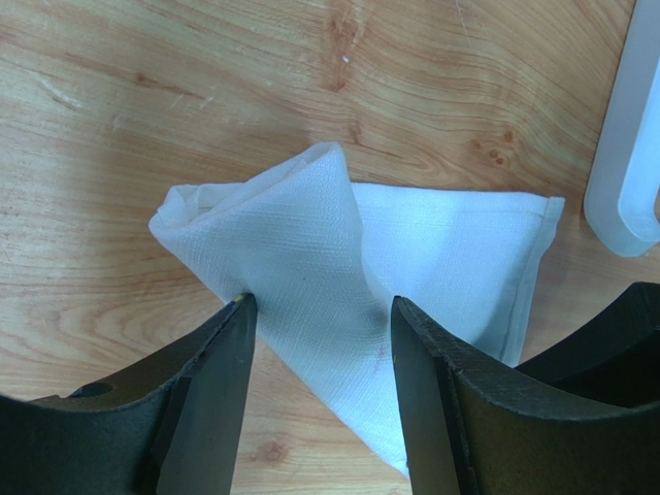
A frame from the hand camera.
What is the distance between the camera and the surface at (154, 389)?
[A] 3 centimetres
[B] 7 centimetres
[C] 4 centimetres

B

Determine the distance from the surface at (154, 389) to the surface at (272, 164).
[A] 15 centimetres
[B] 10 centimetres
[C] 7 centimetres

B

Which one is closer up, the surface at (599, 61) or the surface at (272, 164)?
[A] the surface at (272, 164)
[B] the surface at (599, 61)

A

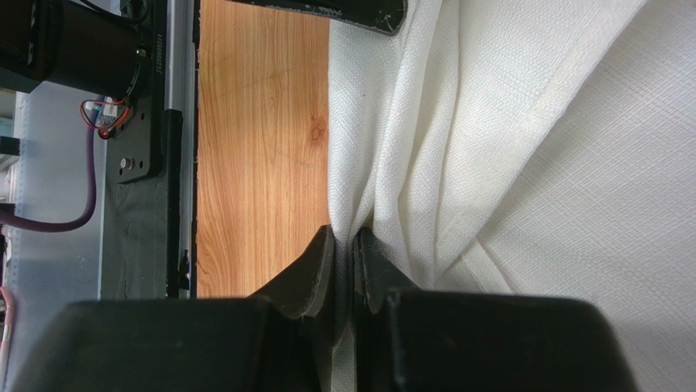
What is the distance between the camera and the surface at (474, 148)?
[A] 6 centimetres
[B] 12 centimetres

B

Determine the distance from the surface at (616, 287) to the surface at (181, 238).
[A] 83 centimetres
[B] 47 centimetres
[C] 147 centimetres
[D] 27 centimetres

D

Which one is closer up, the surface at (281, 115) or the surface at (462, 169)?
[A] the surface at (281, 115)
[B] the surface at (462, 169)

B

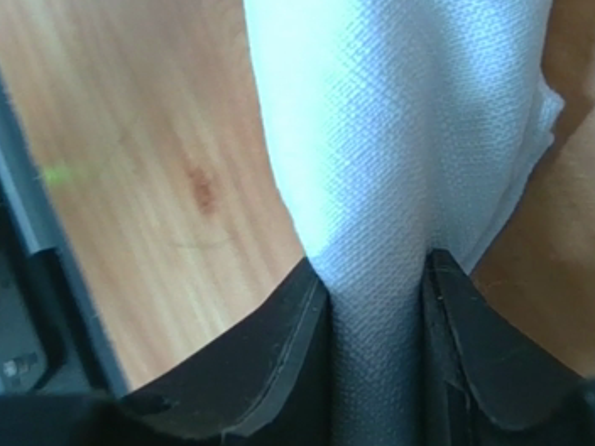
What is the distance between the camera and the surface at (575, 250)?
[A] 13 centimetres
[B] 22 centimetres

A

Determine the distance from the surface at (176, 43) to the surface at (484, 277).
[A] 13 centimetres
[B] 26 centimetres

A

Which one is closer up, the surface at (198, 156) or the surface at (85, 325)?
[A] the surface at (198, 156)
[B] the surface at (85, 325)

A

